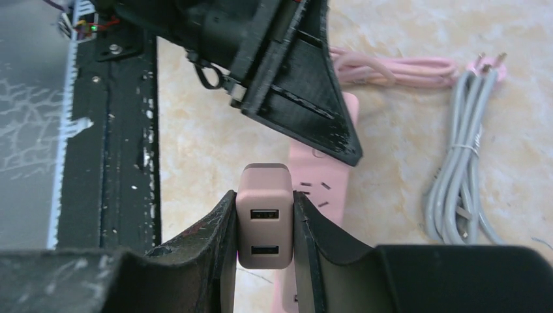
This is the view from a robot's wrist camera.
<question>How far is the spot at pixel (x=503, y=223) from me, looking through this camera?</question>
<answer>258 millimetres</answer>
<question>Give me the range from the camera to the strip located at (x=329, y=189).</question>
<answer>201 millimetres</answer>
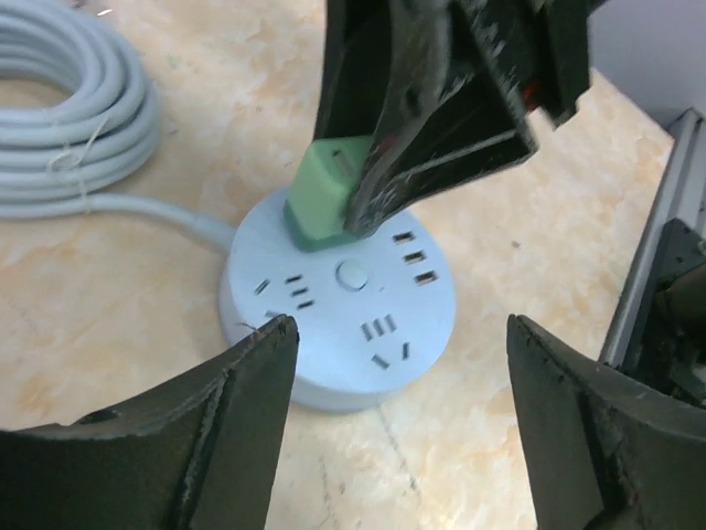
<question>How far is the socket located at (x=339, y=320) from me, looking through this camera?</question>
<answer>205 millimetres</answer>
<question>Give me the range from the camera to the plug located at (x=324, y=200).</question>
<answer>184 millimetres</answer>
